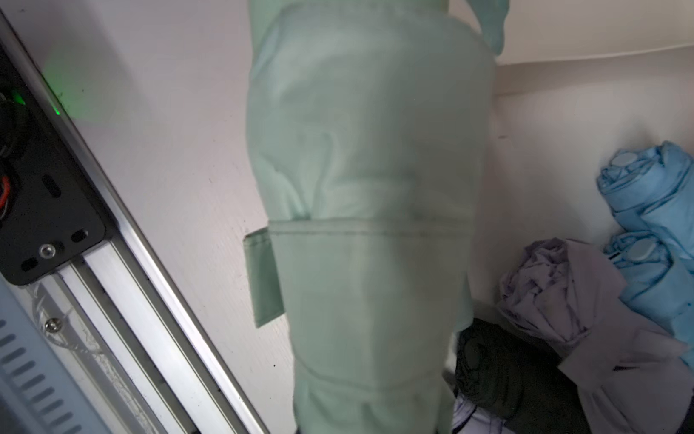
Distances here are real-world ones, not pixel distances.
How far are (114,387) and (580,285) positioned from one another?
1.147ft

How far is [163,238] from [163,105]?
0.091 metres

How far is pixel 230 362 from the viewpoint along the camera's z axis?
229 millimetres

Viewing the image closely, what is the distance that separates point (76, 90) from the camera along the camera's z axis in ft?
0.703

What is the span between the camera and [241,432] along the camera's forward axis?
23.1cm

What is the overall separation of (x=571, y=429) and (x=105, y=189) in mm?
382

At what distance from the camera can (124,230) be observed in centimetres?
21.9

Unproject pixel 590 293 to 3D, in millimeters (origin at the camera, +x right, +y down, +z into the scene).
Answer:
(174, 51, 193)

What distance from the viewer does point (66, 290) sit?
0.709 ft

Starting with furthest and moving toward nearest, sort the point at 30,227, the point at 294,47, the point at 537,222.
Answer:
the point at 537,222 → the point at 30,227 → the point at 294,47

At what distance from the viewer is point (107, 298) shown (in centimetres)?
22.2

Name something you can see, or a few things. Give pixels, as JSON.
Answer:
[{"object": "mint-green umbrella", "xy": [363, 192]}]

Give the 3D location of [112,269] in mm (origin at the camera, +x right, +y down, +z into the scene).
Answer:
(-172, 36, 219)

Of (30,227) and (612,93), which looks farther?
(612,93)

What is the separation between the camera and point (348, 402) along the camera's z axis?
6.0cm

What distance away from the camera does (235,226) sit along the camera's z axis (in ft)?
0.739

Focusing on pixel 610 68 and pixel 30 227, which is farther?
pixel 610 68

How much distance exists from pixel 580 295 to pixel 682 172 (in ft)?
0.401
